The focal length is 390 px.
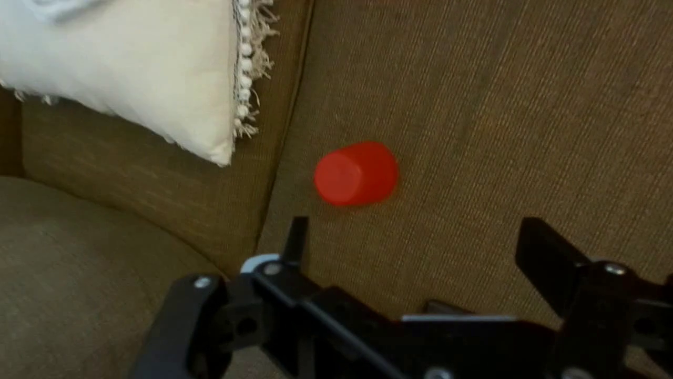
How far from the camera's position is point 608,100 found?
0.362 metres

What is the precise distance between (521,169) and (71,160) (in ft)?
2.330

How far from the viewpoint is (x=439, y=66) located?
417 millimetres

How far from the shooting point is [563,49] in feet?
1.215

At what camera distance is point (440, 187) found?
43.4cm

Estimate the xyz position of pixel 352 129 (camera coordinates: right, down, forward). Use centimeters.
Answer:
(1.6, -7.5, 47.2)

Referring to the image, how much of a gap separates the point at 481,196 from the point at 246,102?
0.300m

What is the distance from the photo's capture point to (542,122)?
1.264ft

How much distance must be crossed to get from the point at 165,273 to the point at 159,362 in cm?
48.8

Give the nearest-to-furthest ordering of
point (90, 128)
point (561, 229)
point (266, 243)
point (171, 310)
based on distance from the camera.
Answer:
1. point (171, 310)
2. point (561, 229)
3. point (266, 243)
4. point (90, 128)

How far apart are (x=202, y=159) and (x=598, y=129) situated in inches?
19.04

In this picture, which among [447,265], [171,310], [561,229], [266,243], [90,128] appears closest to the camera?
[171,310]

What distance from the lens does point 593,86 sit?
1.199 ft

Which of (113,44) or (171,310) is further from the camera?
(113,44)

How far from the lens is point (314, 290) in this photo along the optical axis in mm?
100

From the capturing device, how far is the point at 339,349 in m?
0.083

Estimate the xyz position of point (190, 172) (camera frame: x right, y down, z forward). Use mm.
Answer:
(-218, -27, 569)

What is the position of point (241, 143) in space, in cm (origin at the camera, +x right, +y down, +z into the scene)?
(-13.5, -6.5, 53.3)

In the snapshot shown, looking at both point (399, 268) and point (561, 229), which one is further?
point (399, 268)

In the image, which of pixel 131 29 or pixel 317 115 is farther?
pixel 317 115

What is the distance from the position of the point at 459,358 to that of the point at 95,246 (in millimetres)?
558

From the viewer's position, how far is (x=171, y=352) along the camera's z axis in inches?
3.25

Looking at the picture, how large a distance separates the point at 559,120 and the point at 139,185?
583 mm
